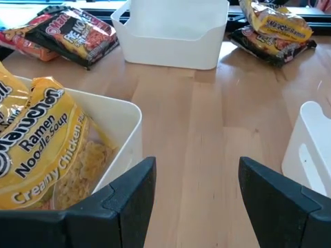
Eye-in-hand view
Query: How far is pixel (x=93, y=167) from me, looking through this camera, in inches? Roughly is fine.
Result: 9 in
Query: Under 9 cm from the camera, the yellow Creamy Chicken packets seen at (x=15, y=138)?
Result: No
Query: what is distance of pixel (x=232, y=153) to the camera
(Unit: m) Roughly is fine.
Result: 0.27 m
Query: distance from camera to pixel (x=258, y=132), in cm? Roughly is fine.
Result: 29 cm
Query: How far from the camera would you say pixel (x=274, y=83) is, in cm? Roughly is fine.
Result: 37 cm
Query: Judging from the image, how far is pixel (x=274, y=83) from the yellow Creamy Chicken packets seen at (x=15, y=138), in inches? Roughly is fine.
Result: 14 in
